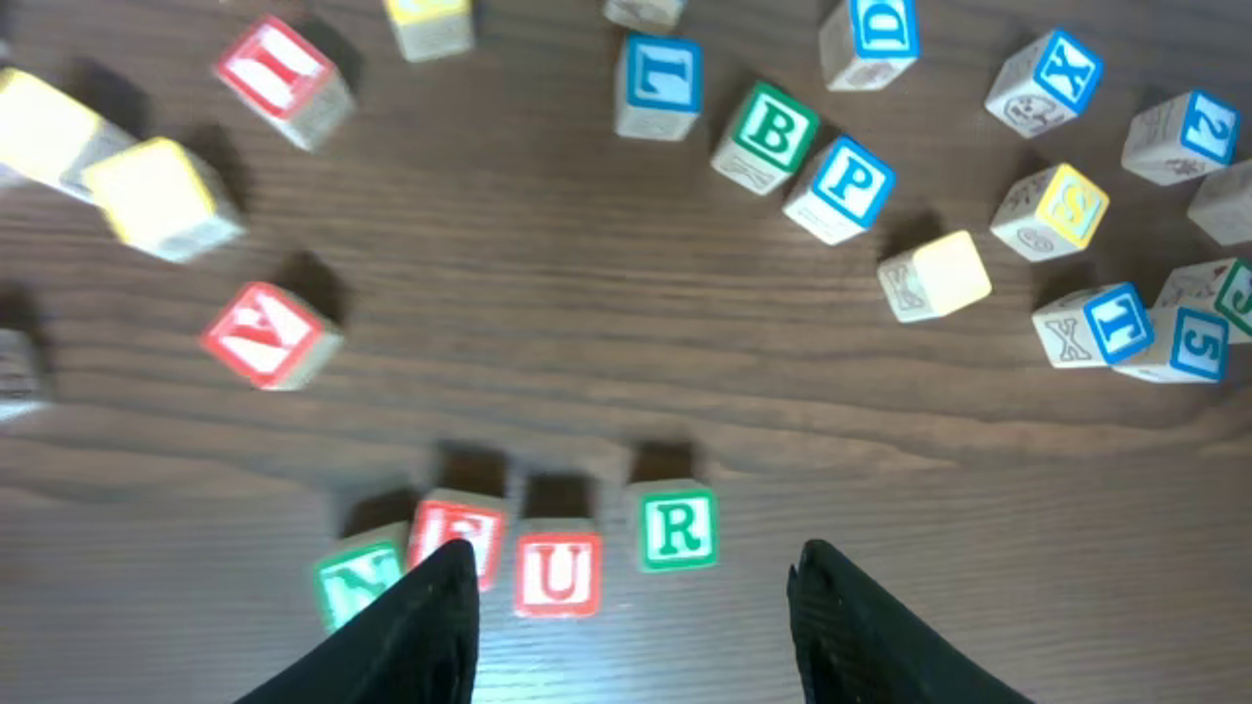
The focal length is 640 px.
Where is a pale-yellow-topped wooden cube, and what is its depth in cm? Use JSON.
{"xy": [159, 192], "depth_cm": 21.9}
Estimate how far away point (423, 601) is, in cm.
7.3
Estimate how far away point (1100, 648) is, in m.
0.31
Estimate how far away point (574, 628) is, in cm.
26.5
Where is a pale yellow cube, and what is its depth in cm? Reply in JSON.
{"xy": [932, 280], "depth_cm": 26.9}
